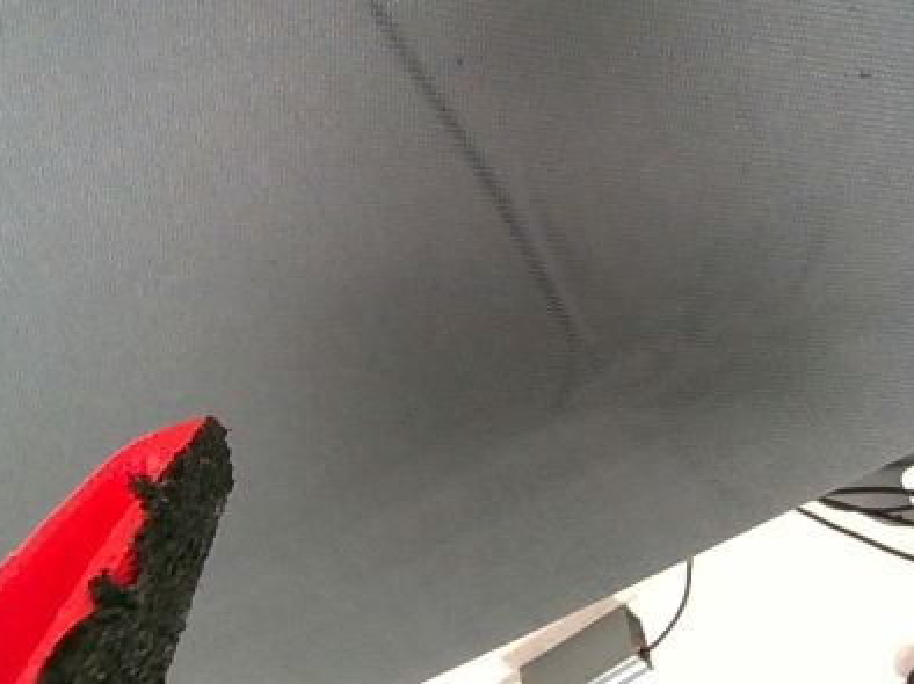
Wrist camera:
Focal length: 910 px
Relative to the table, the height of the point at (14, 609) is 104 millimeters.
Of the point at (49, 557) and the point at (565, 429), the point at (49, 557) is higher.
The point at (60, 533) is 97 millimeters above the table.
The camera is 158 millimeters above the table.
